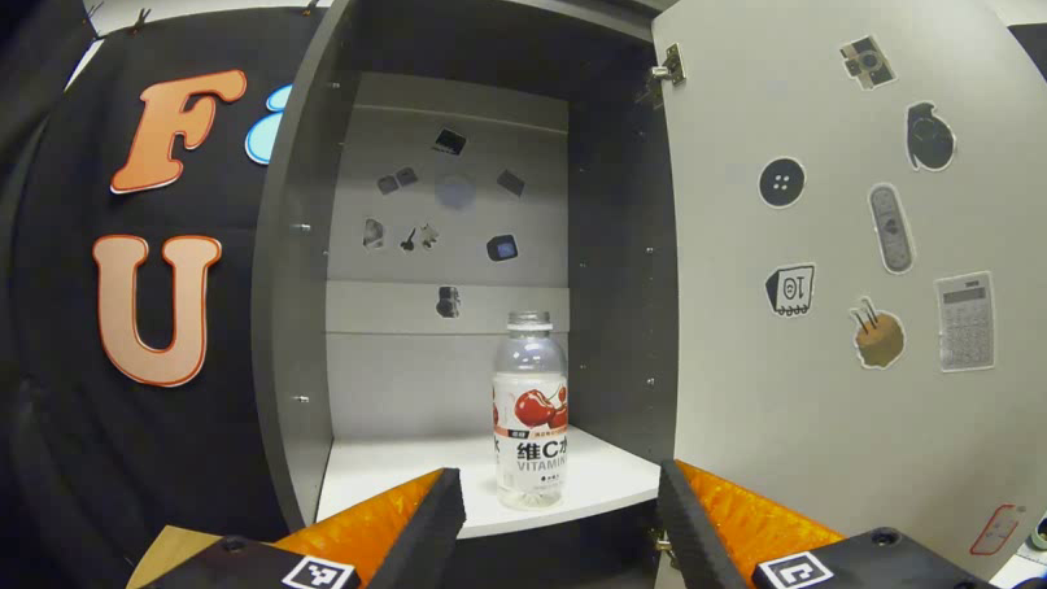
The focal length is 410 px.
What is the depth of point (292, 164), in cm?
25.6
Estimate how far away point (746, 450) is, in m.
0.28
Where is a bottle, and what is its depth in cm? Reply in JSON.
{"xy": [527, 383], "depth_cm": 34.5}
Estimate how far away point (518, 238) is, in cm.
62.4
